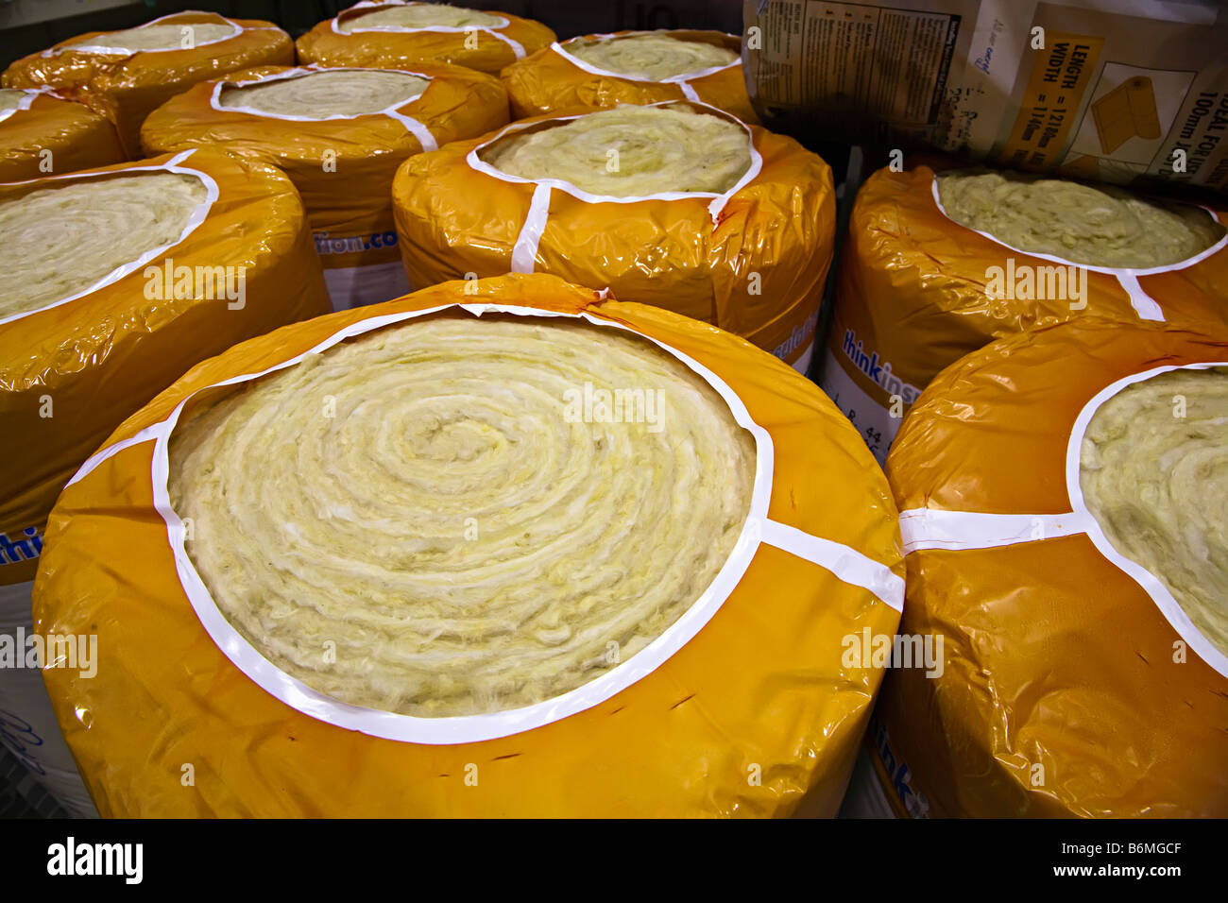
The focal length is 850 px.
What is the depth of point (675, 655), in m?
0.431
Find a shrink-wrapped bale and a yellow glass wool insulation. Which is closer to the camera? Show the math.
Shrink-wrapped bale: pixel (478, 569), depth ≈ 47.3 cm
Yellow glass wool insulation: pixel (446, 470), depth ≈ 53.0 cm
Comparison: 47.3 < 53.0
Closer: shrink-wrapped bale
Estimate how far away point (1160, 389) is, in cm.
59.4
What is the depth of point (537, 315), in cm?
65.2
